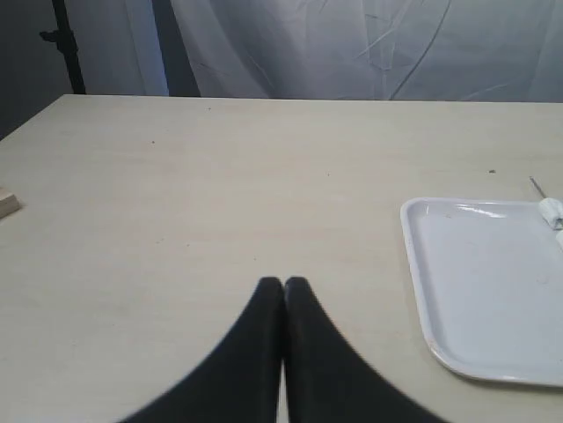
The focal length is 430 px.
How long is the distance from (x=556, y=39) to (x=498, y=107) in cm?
18.7

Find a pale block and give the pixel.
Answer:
(7,203)

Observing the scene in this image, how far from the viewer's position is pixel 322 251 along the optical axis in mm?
380

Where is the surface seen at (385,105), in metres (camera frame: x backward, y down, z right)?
(-0.655, -0.130, 0.159)

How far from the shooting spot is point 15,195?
46.1cm

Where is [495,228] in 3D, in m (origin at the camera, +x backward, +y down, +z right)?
(-0.400, 0.034, 0.197)

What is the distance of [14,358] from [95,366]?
2.28 inches

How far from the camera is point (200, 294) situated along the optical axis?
13.41 inches

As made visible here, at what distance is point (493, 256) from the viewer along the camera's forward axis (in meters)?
0.369

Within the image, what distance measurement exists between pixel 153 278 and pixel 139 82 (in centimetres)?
71.3

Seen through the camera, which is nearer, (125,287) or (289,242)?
(125,287)

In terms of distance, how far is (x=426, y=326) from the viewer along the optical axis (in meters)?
0.303

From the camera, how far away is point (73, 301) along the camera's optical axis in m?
0.338

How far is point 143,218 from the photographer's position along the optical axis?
0.424 metres

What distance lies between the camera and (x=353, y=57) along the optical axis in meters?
0.770

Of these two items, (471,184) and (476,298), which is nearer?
(476,298)

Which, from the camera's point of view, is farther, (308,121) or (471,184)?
(308,121)

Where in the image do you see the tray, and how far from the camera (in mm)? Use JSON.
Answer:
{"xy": [475, 292], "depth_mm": 336}

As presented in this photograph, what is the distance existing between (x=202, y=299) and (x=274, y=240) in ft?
0.289
